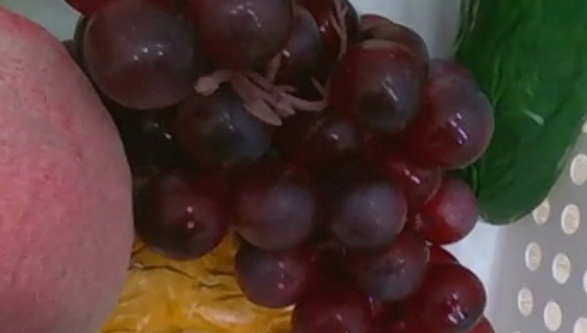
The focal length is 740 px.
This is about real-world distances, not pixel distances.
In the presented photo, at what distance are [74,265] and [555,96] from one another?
0.123 m

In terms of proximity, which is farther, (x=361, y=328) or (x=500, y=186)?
(x=500, y=186)

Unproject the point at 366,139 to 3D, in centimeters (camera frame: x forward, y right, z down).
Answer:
(16.5, 1.6, -0.6)

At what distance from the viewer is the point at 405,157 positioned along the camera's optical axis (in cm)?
16.9

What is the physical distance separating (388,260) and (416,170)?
0.89 inches

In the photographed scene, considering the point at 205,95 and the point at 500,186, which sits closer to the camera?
the point at 205,95

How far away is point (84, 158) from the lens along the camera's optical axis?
0.142m

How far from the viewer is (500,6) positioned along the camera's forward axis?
18.3 cm

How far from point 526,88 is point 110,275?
0.112 m

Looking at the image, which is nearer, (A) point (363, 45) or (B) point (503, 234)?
(A) point (363, 45)

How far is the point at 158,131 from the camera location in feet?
0.522

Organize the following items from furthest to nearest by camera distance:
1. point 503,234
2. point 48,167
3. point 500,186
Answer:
point 503,234 → point 500,186 → point 48,167

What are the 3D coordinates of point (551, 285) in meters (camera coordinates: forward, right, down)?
(0.216, 0.078, 0.036)

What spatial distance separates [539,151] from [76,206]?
12.2cm

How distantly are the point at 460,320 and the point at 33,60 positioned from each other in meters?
0.116

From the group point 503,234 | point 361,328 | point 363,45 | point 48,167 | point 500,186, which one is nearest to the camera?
point 48,167

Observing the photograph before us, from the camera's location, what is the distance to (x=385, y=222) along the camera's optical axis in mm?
166

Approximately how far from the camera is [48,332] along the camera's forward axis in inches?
5.48

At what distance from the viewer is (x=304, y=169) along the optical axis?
0.165 m

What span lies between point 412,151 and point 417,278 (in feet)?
0.113

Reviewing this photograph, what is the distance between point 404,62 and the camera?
0.159 m

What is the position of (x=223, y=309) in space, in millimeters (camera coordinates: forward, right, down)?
(208, -19, 41)

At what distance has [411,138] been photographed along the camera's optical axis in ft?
0.545
